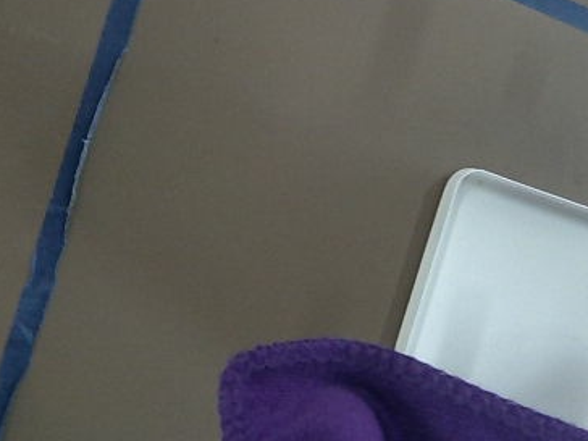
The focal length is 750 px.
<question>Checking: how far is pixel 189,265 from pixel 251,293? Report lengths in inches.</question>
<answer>Somewhere around 1.0 inches.</answer>
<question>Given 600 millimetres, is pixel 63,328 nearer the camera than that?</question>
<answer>Yes.</answer>
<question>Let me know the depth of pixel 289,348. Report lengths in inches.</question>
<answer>Approximately 6.9 inches.</answer>
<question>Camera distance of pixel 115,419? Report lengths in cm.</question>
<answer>I'd estimate 28.5 centimetres.</answer>
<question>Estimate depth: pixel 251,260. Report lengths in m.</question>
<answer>Roughly 0.290 metres from the viewpoint.</answer>
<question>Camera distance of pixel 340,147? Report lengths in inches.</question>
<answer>Roughly 11.6 inches.</answer>
